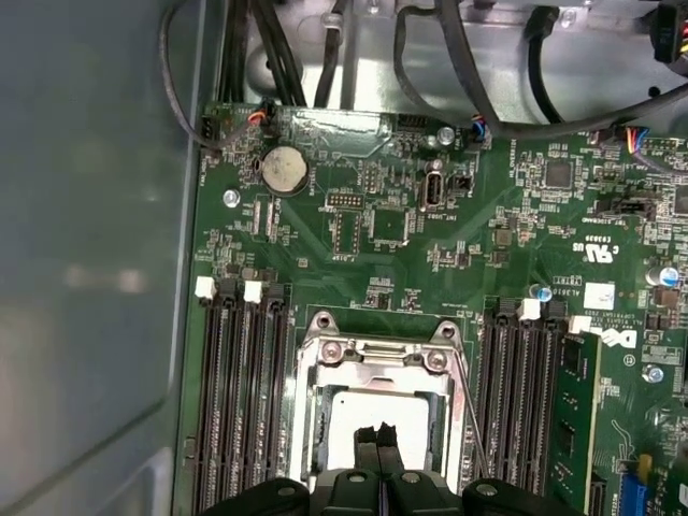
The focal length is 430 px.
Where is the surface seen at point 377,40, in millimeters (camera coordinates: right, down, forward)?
(17, -110, 207)

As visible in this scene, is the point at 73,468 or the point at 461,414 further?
the point at 461,414

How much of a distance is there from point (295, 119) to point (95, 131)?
91mm

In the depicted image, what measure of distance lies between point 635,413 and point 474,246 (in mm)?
104

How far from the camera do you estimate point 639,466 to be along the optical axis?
18.8cm

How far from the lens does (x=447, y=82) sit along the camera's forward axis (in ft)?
0.677

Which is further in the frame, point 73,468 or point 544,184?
point 544,184

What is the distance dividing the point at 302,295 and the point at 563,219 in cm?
12.2

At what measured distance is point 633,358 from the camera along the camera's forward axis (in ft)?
0.620

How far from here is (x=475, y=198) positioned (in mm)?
191

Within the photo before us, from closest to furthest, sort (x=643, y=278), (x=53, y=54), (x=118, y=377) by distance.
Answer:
(x=53, y=54) → (x=118, y=377) → (x=643, y=278)

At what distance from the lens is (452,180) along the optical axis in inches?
7.24

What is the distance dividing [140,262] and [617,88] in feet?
0.750

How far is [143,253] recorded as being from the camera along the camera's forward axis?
15.7 cm

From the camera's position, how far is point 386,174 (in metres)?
0.192

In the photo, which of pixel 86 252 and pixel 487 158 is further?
pixel 487 158

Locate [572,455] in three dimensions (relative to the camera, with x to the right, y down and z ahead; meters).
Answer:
(0.091, 0.076, 0.168)

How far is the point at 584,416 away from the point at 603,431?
0.040 m

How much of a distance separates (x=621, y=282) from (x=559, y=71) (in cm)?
10.4

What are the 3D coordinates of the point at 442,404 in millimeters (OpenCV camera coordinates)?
(44, 62, 189)

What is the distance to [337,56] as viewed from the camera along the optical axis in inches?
8.20

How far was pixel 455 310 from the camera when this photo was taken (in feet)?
0.627

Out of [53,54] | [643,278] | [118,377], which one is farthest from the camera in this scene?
[643,278]
